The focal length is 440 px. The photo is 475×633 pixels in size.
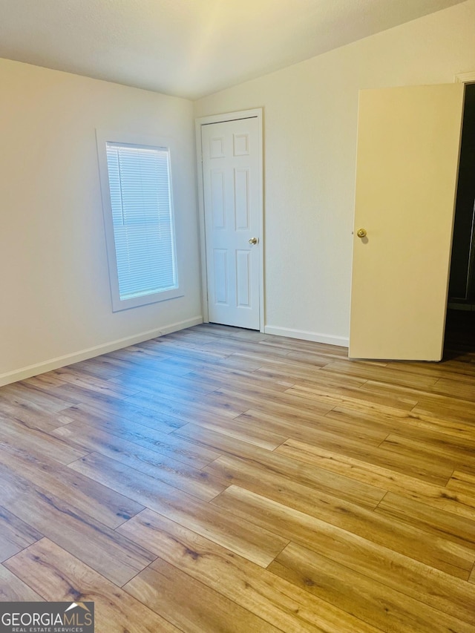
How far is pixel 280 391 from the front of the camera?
317 centimetres

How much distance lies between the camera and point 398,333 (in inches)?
143

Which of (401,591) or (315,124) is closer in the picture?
(401,591)

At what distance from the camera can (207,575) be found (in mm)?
1591

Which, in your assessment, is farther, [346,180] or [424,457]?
[346,180]

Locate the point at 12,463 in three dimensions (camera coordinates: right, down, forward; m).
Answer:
(-1.19, 0.78, 2.35)

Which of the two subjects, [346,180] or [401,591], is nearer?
[401,591]

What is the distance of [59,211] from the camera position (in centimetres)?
361

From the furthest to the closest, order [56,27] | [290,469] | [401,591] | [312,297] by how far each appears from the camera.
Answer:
[312,297], [56,27], [290,469], [401,591]

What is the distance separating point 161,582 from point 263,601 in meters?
0.37

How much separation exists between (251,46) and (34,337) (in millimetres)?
2878

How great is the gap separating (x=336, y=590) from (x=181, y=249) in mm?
3771

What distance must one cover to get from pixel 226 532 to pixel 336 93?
3504 millimetres

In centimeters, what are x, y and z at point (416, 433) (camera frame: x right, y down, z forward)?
(103, 67, 256)

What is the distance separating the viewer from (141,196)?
4.28m

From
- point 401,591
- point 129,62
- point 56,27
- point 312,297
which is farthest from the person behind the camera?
point 312,297

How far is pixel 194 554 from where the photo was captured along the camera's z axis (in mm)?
1688

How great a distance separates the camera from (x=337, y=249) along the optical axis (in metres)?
4.00

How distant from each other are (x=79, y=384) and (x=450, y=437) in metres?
2.58

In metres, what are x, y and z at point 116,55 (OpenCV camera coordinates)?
(-0.92, -1.97, 3.36)

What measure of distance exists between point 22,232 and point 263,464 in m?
2.52

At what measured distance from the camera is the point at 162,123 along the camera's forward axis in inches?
172

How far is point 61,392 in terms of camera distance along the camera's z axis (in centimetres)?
326
